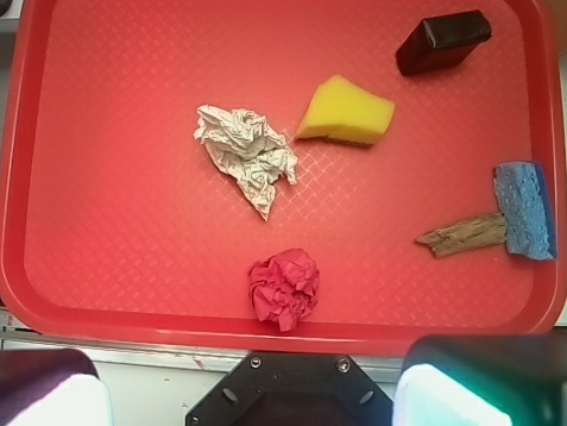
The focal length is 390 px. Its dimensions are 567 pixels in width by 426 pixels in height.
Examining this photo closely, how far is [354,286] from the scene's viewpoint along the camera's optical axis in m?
0.279

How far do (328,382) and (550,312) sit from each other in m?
0.162

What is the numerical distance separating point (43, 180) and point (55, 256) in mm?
58

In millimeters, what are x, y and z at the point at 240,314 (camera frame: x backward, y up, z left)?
(-272, -71, 29)

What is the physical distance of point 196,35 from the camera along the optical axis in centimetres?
29.8

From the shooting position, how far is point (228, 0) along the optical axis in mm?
304

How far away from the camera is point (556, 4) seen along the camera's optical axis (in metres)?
0.305

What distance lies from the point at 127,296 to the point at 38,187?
4.23 inches

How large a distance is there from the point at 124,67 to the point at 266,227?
165mm

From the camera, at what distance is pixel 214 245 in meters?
0.276

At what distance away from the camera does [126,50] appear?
0.964 feet

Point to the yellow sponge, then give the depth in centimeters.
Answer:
(348, 112), 27.0 centimeters

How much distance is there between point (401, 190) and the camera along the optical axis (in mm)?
292

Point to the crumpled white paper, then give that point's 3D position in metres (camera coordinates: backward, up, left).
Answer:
[246,152], at (-0.268, 0.041, 0.025)

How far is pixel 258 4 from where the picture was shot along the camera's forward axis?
305 millimetres

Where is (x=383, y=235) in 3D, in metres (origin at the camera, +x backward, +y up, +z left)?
(-0.286, -0.016, -0.071)

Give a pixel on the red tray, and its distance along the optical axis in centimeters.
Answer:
(46, 287), 26.4 centimeters

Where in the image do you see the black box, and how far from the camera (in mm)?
(442, 43), 270 mm
